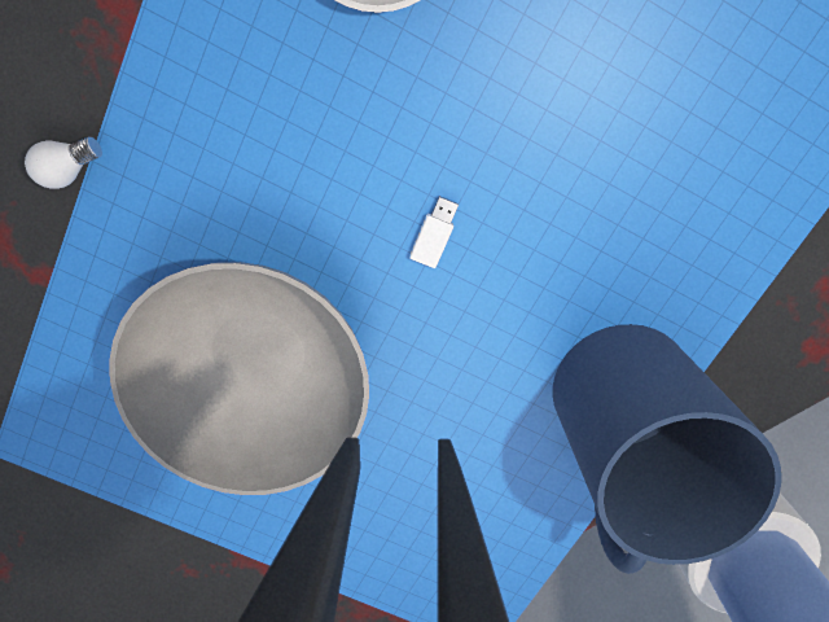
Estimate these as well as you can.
Looking at this frame, how far are the fingertips from the bulb seen at [60, 161]? -> roughly 273 mm
How do I reposition the tool tip sideways and up or down so it's aimed at the mug seen at [674, 467]? -> 155 mm to the right / 123 mm down
Ignoring left-right and up-down, how far ahead of the fingers along the approach axis is the USB stick seen at [434, 233]? -> roughly 209 mm
Tell me if the surface at [569, 349] is further right than the fingers. -> yep
From the wrist camera, does the bowl seen at [238, 377] show up left or right of the gripper? -> left
From the fingertips, how far forward (along the gripper axis) is the bowl seen at [238, 377]? -> roughly 209 mm
